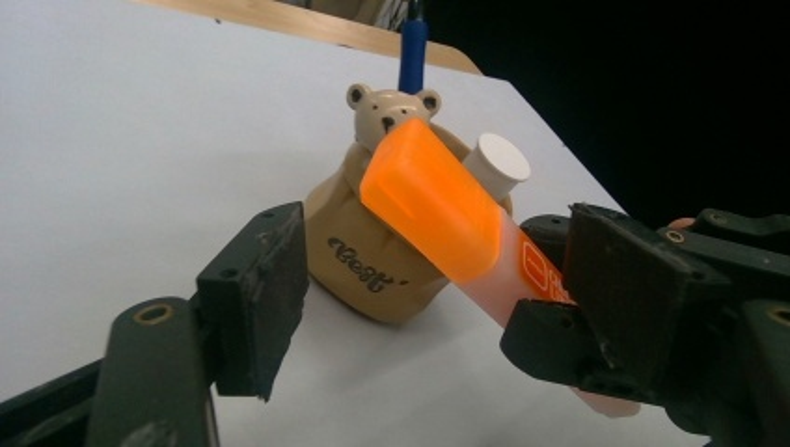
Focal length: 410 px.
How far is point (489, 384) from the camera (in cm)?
21.7
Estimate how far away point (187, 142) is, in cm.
22.0
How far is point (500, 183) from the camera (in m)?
0.166
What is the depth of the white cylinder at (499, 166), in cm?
16.8
